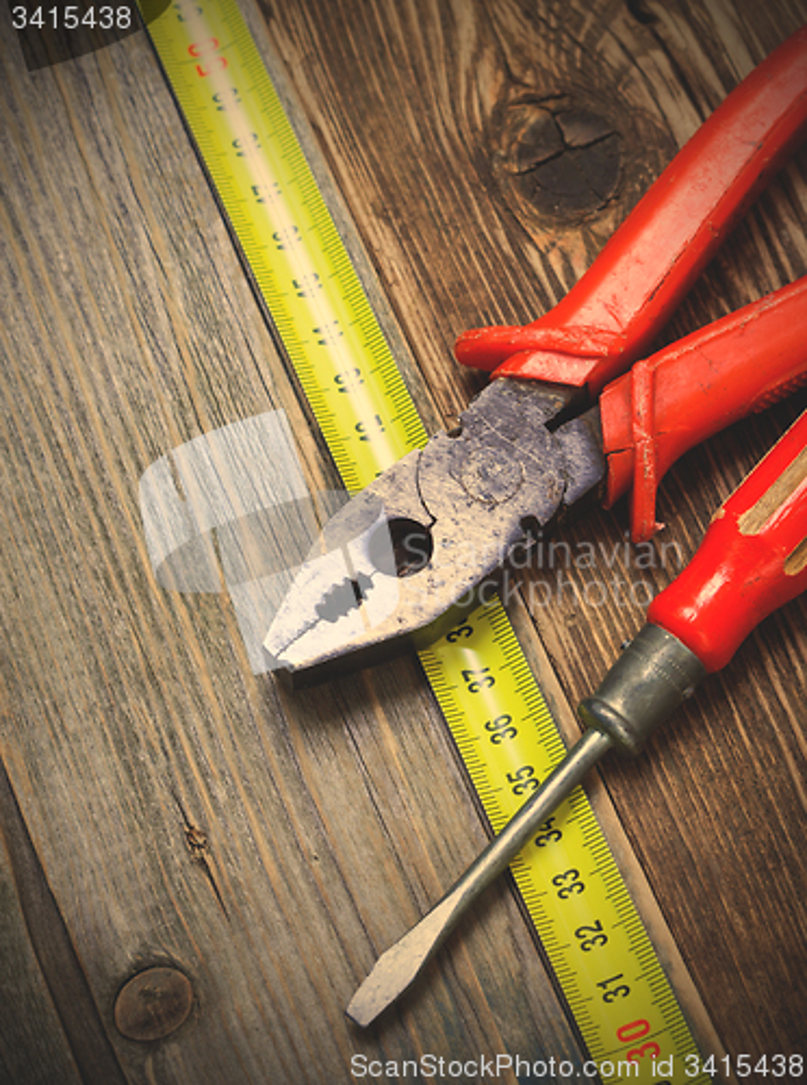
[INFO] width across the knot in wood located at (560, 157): 2 centimeters.
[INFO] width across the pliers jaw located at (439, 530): 3 centimeters.
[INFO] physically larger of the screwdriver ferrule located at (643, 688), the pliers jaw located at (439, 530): The pliers jaw.
